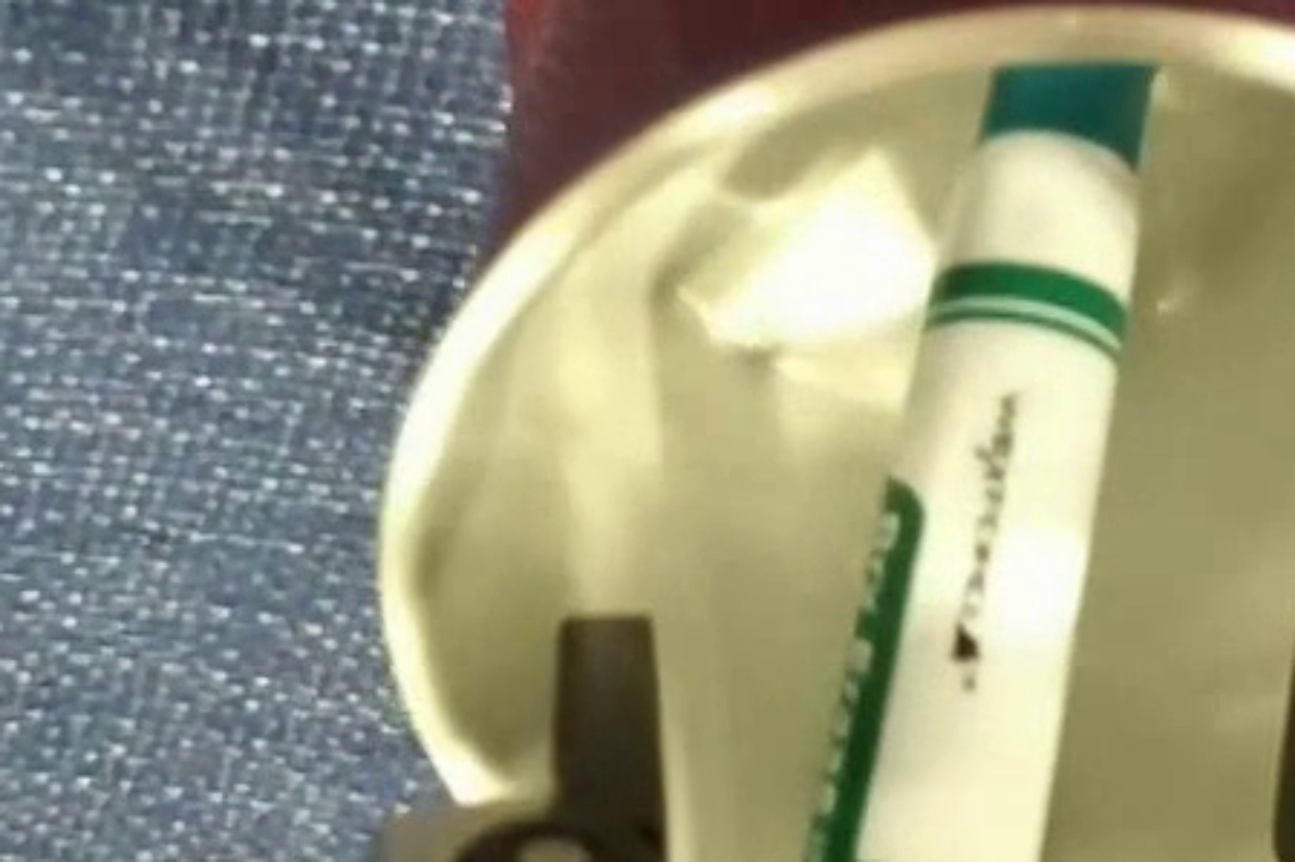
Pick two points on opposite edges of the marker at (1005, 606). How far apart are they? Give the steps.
True size ≈ 1.6 cm
Edge pixels: (873, 584), (1077, 618)
Size in the image = √((1077 - 873)² + (618 - 584)²) = 207 px
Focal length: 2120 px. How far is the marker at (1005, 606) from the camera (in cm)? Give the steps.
Distance = focal length · true size / size in the image = 2120 · 1.6 / 207 = 16.4 cm
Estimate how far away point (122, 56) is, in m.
0.224
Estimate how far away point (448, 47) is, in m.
0.220
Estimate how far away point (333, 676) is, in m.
0.273
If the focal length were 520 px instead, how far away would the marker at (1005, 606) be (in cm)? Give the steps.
Distance = focal length · true size / size in the image = 520 · 1.6 / 207 = 4.0 cm
